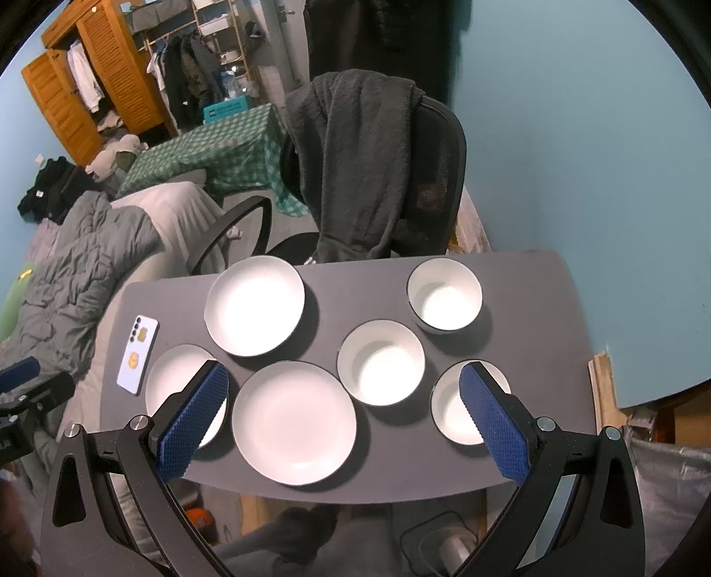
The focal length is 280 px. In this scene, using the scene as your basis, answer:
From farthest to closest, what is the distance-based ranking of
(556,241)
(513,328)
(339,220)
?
(339,220) → (556,241) → (513,328)

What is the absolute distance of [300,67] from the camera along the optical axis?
79.45 inches

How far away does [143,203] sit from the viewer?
968mm

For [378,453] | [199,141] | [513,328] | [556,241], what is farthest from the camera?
[199,141]

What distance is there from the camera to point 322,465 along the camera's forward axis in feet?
1.021

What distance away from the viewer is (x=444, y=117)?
0.381m

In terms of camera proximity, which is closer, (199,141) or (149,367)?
(149,367)

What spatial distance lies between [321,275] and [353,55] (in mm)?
770

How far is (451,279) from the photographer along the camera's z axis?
406 mm

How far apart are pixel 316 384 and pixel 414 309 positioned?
0.173 metres

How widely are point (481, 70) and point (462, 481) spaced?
3.025ft

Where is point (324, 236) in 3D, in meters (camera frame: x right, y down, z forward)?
(-0.082, -0.138, 0.726)

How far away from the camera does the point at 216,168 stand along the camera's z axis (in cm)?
136.3

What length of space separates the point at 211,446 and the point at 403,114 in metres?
0.620

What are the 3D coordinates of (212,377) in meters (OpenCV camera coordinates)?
(-0.056, 0.035, 0.095)

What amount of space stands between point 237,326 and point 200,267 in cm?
28.2

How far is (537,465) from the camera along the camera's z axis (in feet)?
0.166

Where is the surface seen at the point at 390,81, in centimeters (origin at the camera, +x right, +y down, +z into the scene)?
(6.5, -36.5, 39.0)

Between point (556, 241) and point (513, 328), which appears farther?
point (556, 241)

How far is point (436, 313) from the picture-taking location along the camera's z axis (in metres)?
0.409

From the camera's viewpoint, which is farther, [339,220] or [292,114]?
[339,220]

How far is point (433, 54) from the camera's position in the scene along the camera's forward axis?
66.4 cm

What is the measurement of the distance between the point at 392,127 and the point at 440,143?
8.8 cm
